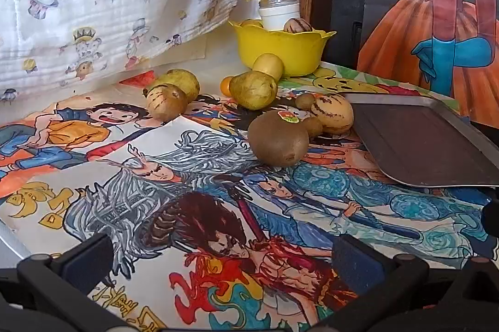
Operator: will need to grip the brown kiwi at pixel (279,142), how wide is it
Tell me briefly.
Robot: Approximately 5.6 cm.
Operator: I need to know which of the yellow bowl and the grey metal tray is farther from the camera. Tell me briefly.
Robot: The yellow bowl sits farther back.
